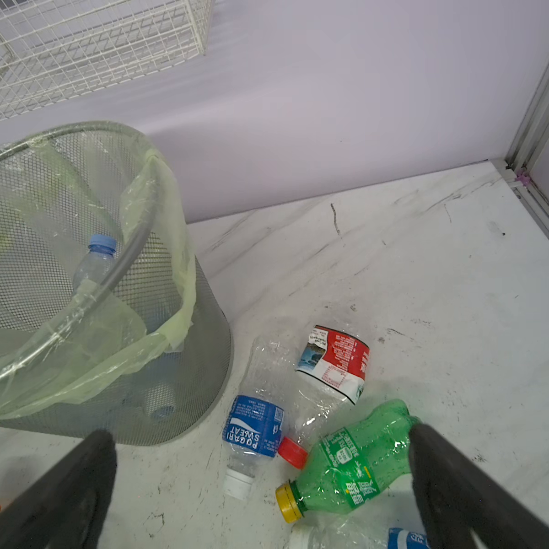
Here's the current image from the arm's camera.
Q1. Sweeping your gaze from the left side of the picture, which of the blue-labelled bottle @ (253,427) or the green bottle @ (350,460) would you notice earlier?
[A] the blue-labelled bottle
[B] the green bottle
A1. A

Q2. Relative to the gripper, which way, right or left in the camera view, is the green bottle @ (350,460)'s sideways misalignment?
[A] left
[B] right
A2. B

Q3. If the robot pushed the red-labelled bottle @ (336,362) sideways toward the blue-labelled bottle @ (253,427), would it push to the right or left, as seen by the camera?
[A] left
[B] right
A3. A

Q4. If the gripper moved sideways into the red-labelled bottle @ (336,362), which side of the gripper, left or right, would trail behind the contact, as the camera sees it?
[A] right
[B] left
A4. B

